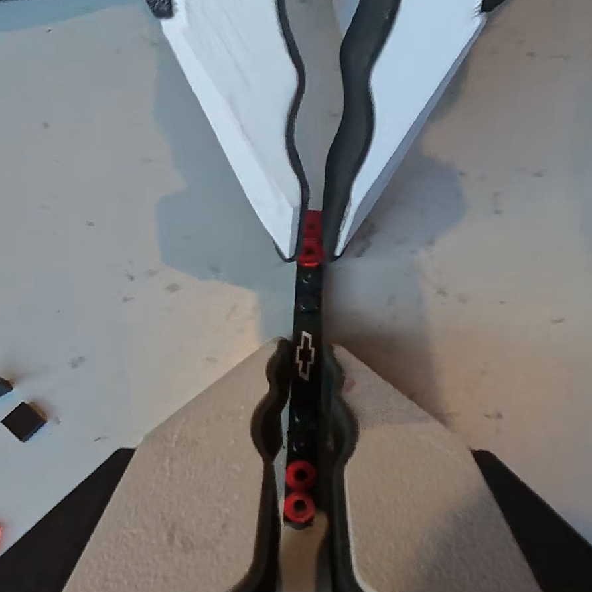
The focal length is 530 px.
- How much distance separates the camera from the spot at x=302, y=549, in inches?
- 5 inches from the camera.
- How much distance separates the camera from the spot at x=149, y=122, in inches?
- 7 inches from the camera.
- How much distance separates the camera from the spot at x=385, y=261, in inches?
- 7 inches from the camera.
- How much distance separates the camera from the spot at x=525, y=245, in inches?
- 7 inches from the camera.
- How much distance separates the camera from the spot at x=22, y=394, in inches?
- 6 inches from the camera.
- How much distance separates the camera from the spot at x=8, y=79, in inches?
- 7 inches from the camera.
